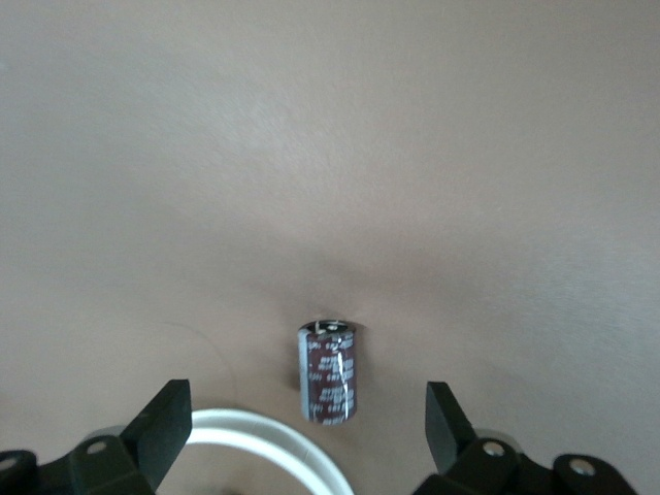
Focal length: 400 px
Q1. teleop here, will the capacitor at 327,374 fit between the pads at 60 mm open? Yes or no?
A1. yes

